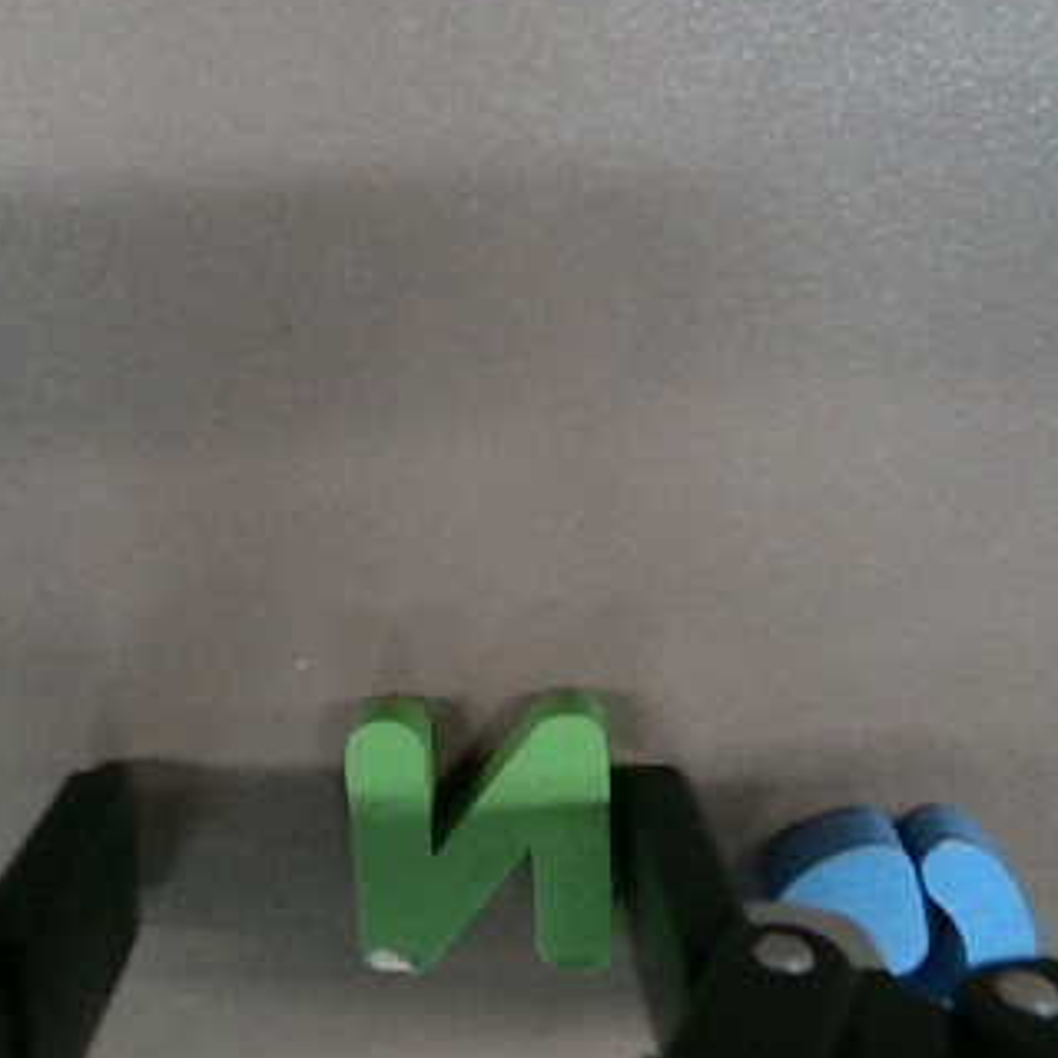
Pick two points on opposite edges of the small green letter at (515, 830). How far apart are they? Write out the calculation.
True size ≈ 2.8 cm
Edge pixels: (354, 835), (610, 828)
Size in pixels = √((610 − 354)² + (835 − 828)²) = 256 px
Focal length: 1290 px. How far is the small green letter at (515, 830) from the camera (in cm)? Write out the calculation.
Depth = focal length × true size ÷ size in pixels = 1290 × 2.8 ÷ 256 = 14.1 cm
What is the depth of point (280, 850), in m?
0.15
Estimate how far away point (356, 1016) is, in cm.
15.6
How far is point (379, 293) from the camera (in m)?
0.14
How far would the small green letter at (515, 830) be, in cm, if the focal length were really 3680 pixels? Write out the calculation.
Depth = focal length × true size ÷ size in pixels = 3680 × 2.8 ÷ 256 = 40.2 cm
